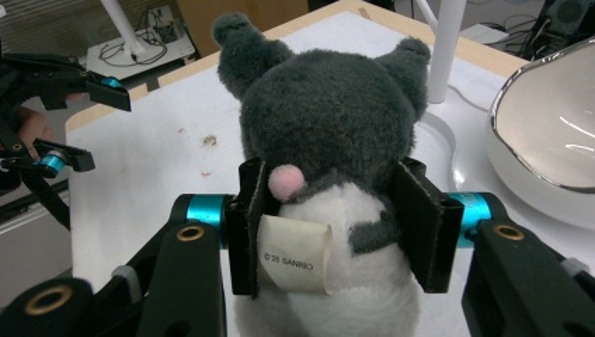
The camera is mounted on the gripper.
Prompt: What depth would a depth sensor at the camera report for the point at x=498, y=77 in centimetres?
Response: 36.6 cm

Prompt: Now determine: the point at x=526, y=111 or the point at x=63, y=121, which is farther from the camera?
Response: the point at x=63, y=121

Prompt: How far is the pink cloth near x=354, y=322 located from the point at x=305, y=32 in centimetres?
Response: I can't see the pink cloth here.

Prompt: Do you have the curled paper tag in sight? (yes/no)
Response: yes

